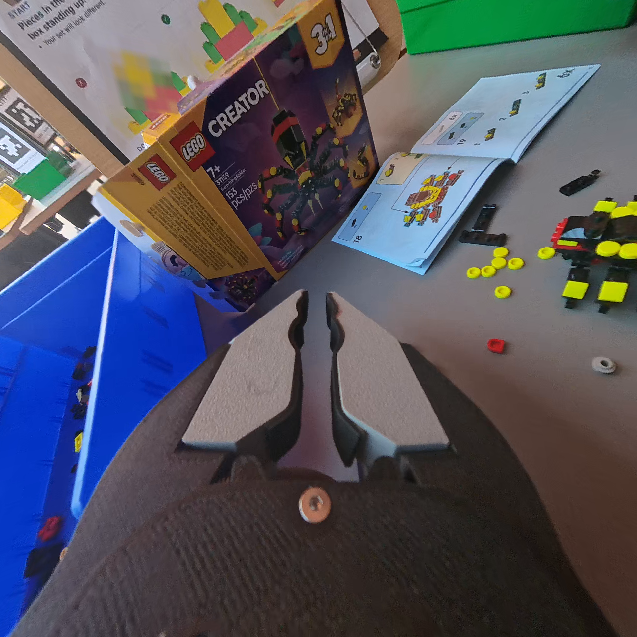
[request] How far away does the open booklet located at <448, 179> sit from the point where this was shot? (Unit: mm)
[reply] 215 mm
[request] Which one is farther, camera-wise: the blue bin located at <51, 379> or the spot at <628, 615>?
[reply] the blue bin located at <51, 379>
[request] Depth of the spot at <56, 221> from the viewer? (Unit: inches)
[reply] 78.6 in
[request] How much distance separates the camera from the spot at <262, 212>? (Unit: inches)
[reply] 8.6 in
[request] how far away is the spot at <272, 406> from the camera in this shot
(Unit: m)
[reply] 0.073 m
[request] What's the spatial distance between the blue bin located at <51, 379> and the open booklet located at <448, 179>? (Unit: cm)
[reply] 45.5 cm
